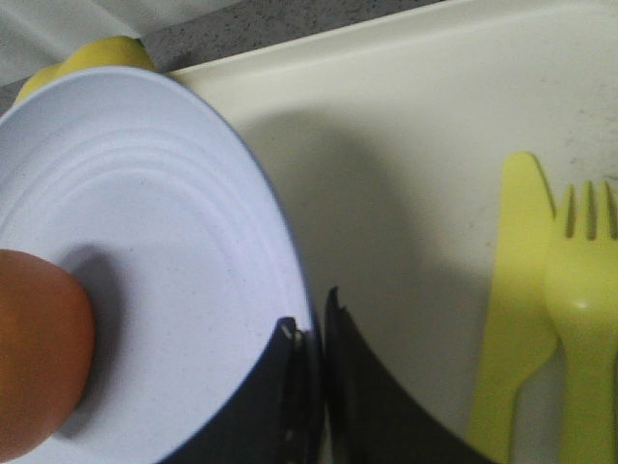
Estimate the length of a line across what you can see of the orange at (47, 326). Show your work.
Physical size: about 6.2 cm
Opposite edges: (47, 262), (47, 438)
Size in pixels = 438 - 262 = 176 px
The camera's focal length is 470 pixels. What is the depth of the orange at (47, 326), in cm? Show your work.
Distance from the camera = focal length * physical size / size in pixels = 470 * 6.2 / 176 = 16.6 cm
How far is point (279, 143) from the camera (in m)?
0.25
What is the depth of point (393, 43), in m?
0.23
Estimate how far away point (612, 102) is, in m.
0.17
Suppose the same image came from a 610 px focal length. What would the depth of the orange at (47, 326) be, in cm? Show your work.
Distance from the camera = focal length * physical size / size in pixels = 610 * 6.2 / 176 = 21.5 cm
